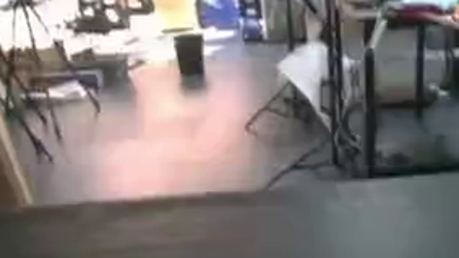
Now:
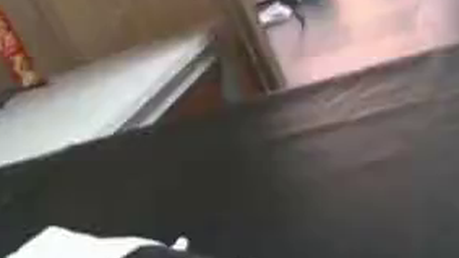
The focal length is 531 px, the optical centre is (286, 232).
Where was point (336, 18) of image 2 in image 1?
[132, 110]
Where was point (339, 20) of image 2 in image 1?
[135, 112]
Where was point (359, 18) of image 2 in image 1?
[153, 114]
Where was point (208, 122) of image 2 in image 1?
out of view
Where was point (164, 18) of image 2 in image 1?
out of view
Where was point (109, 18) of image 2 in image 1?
out of view
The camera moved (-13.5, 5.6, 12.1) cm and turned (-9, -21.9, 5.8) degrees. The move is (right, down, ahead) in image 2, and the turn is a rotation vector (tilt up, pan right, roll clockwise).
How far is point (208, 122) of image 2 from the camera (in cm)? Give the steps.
Match in image 1: out of view, so can't triangulate
Depth by eye ≈ 61.4 cm
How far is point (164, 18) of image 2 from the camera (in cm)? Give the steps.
Match in image 1: out of view, so can't triangulate
Depth by eye ≈ 130.7 cm
